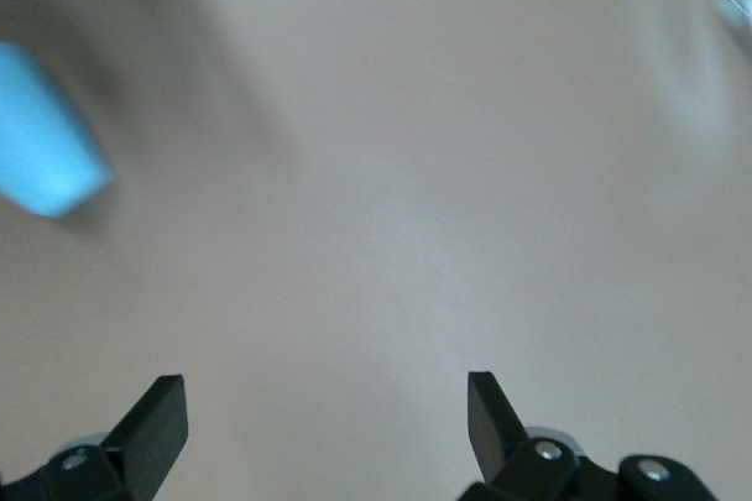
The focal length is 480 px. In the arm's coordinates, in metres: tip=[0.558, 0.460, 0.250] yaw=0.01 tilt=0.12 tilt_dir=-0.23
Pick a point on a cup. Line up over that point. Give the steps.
Cup: at (22, 130)
Where the gripper would land: (310, 236)
Error right in the picture ≈ -0.182 m
Error up in the picture ≈ 0.090 m
Picture right, in the arm's axes = (cos(yaw), sin(yaw)) = (cos(0.01), sin(0.01)) = (1.000, 0.010)
Picture up, in the arm's axes = (-sin(yaw), cos(yaw)) = (-0.010, 1.000)
Move = error right × picture right + error up × picture up = -0.182 × (1.000, 0.010) + 0.090 × (-0.010, 1.000) = (-0.183, 0.088) m
New position = tip + move = (0.558, 0.460) + (-0.183, 0.088) = (0.375, 0.548) m
Length of the move = √((-0.183)² + 0.088²) = 0.203 m
Lined up to begin with (within 0.02 m)? 0.203 ≥ 0.02, so no
